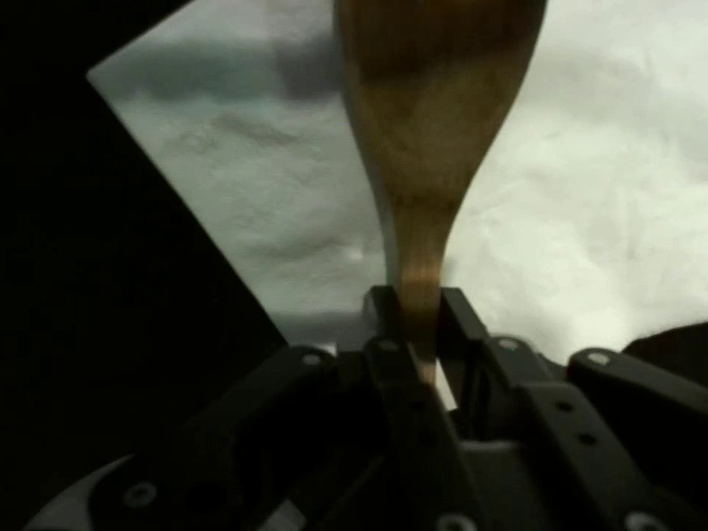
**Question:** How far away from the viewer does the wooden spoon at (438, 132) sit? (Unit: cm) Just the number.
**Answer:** 13.6

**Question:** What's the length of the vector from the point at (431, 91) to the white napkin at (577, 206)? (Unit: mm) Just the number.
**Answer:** 66

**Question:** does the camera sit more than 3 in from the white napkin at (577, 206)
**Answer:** yes

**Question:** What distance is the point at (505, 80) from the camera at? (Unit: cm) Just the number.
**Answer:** 13.1

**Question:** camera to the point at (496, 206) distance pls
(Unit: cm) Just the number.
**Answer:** 16.7

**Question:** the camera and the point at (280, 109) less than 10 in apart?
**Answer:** yes

